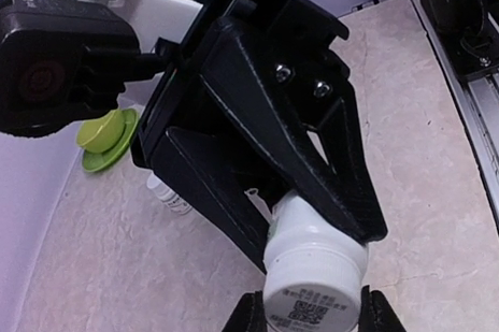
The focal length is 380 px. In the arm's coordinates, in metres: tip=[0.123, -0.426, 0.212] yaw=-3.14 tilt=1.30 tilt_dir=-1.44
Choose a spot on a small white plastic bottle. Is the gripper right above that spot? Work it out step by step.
Small white plastic bottle: at (313, 274)
Where the gripper would land: (311, 307)
Offset right in the image ≈ 0.007 m
Offset up in the image ≈ 0.003 m
Image right, in the arm's axes = (cos(yaw), sin(yaw)) = (cos(-3.14), sin(-3.14)) = (-1.000, -0.002)
Image up, in the arm's axes = (-sin(yaw), cos(yaw)) = (0.002, -1.000)
Move = offset right · image right + offset up · image up = 0.007 · (-1.000, -0.002) + 0.003 · (0.002, -1.000) = (-0.007, -0.003) m
Target = tip + move = (0.123, -0.426) + (-0.007, -0.003) = (0.116, -0.429) m
Distance to move = √((-0.007)² + (-0.003)²) = 0.008 m
Lined up (within 0.02 m)? 0.008 < 0.02, so yes
